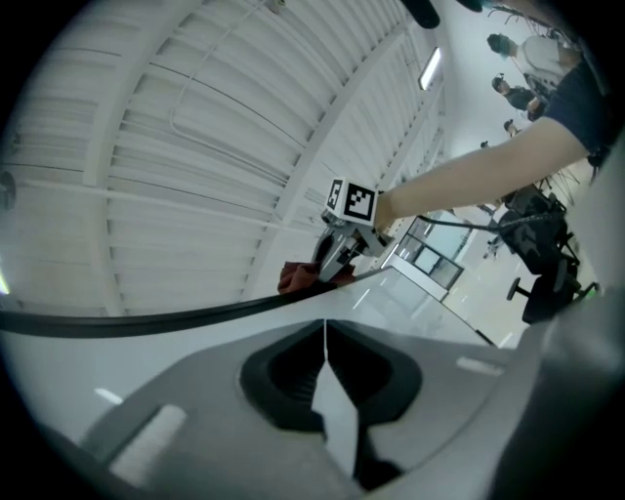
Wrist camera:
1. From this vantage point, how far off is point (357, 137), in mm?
1437 mm
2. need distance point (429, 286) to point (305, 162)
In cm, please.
448 cm
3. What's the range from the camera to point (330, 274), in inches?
10 in
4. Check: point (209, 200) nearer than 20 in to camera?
No
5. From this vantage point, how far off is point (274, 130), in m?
0.96 m
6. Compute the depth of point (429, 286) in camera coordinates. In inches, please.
142 in
